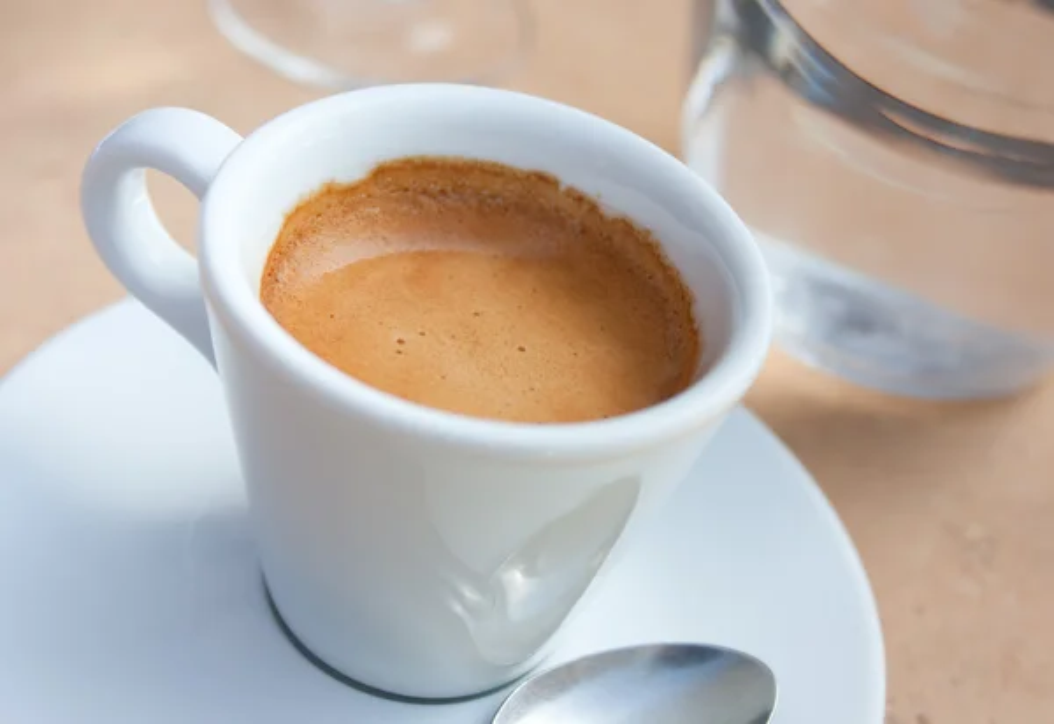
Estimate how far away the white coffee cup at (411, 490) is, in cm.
27.2
